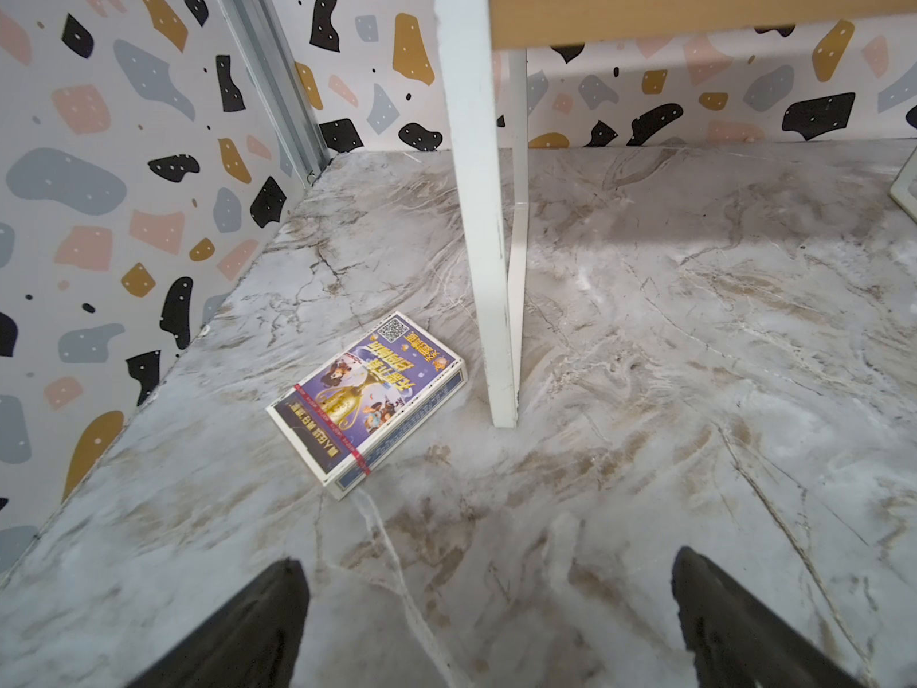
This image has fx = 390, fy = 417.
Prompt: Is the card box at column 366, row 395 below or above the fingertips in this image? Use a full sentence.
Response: The card box at column 366, row 395 appears above the fingertips in the image.

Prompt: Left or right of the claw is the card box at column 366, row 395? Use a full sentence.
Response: Relative to my fingers, the card box at column 366, row 395 is on my left.

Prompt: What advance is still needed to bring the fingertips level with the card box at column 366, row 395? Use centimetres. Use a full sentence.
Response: Along the tool axis, the card box at column 366, row 395 sits beyond the tool tip by 10.5 centimetres.

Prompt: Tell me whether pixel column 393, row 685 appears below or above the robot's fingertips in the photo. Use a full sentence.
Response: In the photo, pixel column 393, row 685 is below the robot's fingertips.

